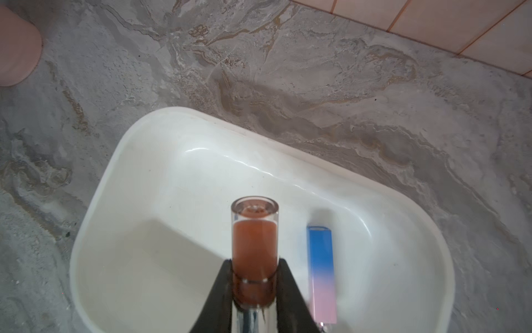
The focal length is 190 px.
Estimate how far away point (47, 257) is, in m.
0.214
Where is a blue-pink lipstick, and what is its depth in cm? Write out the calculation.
Location: (321, 265)
Edge pixels: (309, 279), (334, 278)
Size in pixels = √((334 − 309)² + (279 − 278)²) = 25 px
Real size ≈ 2.1 cm
Distance from the camera = focal length × real size / size in pixels = 190 × 2.1 / 25 = 16.0 cm
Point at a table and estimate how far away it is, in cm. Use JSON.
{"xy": [317, 86], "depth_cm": 20.5}
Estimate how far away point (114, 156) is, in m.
0.147
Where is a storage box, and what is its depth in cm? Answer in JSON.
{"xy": [150, 260], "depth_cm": 19.3}
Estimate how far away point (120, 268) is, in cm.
16.2
